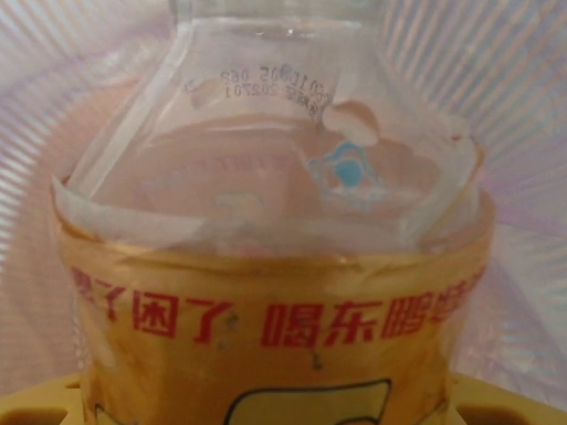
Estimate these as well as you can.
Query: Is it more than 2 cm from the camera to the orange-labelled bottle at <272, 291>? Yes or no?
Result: Yes
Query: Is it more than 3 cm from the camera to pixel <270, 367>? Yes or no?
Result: Yes
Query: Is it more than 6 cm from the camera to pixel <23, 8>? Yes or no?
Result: Yes
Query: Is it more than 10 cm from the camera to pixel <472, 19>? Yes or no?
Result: Yes
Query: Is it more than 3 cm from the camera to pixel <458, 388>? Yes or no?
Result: Yes
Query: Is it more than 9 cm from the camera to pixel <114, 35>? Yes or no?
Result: Yes
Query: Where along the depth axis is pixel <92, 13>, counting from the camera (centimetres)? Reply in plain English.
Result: In this image, the depth of pixel <92, 13> is roughly 16.3 cm.
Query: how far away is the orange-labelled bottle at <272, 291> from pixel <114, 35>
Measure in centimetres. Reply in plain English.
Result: The distance separating pixel <114, 35> and the orange-labelled bottle at <272, 291> is roughly 16.6 cm.
